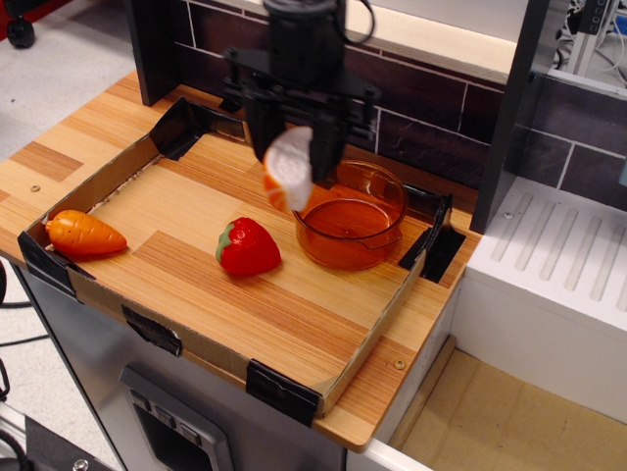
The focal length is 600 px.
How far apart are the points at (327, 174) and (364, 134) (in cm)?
3.9
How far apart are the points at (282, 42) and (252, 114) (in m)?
0.055
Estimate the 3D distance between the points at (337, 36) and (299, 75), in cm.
3.5
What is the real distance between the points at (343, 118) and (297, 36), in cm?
5.6
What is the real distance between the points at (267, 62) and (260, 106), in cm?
3.0
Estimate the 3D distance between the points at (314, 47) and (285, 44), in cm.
1.7
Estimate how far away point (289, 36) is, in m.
0.331
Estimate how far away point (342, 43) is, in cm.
36.4
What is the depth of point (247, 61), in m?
0.378
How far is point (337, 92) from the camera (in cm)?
35.3
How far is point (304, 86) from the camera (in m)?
0.347
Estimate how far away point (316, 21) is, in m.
0.318
